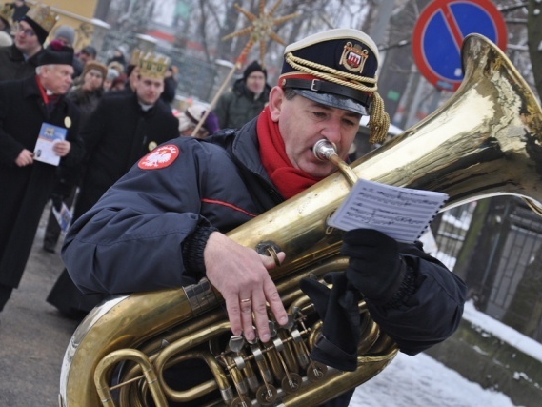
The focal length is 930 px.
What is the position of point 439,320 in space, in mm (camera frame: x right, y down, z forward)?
(424, 294, 2336)

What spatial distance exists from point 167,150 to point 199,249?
41 centimetres

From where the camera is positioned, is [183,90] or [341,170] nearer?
[341,170]

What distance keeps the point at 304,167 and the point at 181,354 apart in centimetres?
61

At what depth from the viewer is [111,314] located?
2.41 m

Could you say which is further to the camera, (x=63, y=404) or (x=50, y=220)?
(x=50, y=220)

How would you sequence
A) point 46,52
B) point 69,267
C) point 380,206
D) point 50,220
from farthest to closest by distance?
point 50,220 > point 46,52 > point 69,267 > point 380,206

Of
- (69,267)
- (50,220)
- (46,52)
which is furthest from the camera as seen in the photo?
(50,220)

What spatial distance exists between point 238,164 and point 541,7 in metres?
5.39

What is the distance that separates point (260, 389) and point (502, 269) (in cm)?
494

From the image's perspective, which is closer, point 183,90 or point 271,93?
point 271,93

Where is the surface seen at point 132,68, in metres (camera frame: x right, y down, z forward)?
(-1.26, -1.24, 8.51)

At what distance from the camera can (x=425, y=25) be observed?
660cm

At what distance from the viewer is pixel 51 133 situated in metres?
6.04

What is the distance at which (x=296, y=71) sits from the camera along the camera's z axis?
2.62 meters

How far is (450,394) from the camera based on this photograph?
649 centimetres

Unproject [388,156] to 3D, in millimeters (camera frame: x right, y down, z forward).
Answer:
(309, -123, 2453)

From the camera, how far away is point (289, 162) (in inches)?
101

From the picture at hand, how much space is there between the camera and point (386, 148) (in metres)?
2.48

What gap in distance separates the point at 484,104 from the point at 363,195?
70cm

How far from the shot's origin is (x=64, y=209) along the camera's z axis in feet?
20.2

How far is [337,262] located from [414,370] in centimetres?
459

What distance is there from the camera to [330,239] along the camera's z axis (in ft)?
7.93
